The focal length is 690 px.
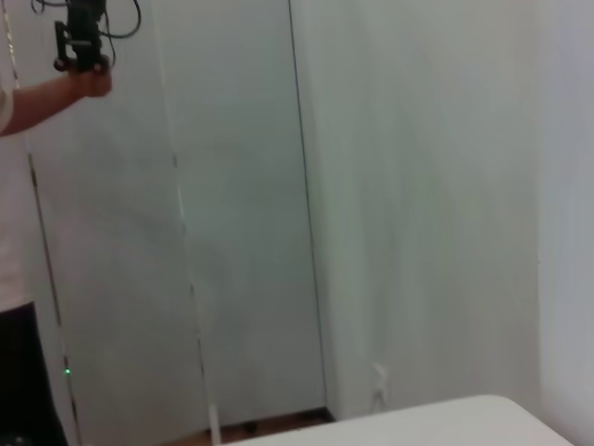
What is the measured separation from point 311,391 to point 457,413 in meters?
1.308

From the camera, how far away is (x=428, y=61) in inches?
37.04

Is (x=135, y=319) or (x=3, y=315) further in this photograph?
(x=135, y=319)

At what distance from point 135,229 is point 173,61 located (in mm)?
457

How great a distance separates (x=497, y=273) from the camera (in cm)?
82.2

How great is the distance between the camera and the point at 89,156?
1.838 metres

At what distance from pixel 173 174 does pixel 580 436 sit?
1.367m

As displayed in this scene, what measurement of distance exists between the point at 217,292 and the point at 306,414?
1.483 feet

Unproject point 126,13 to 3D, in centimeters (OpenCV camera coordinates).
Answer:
(-42.2, -51.9, 175.0)

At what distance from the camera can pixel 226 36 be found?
1772mm

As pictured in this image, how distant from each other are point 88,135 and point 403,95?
104.6 centimetres

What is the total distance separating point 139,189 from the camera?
6.120 ft

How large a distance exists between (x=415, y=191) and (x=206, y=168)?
915 millimetres

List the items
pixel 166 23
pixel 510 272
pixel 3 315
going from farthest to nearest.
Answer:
1. pixel 166 23
2. pixel 3 315
3. pixel 510 272

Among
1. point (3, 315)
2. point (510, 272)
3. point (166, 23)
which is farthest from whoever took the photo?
point (166, 23)

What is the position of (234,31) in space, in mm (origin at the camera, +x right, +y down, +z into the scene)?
(-157, -484, 1769)

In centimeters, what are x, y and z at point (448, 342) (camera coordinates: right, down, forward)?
(22.2, 17.5, 100.8)

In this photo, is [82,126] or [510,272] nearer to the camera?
[510,272]

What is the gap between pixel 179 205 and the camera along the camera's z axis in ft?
6.167

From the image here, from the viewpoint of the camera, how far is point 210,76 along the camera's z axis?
179.9 centimetres

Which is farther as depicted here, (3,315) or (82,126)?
(82,126)

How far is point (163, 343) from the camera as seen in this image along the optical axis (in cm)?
196.2

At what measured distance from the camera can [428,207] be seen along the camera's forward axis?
3.317 feet
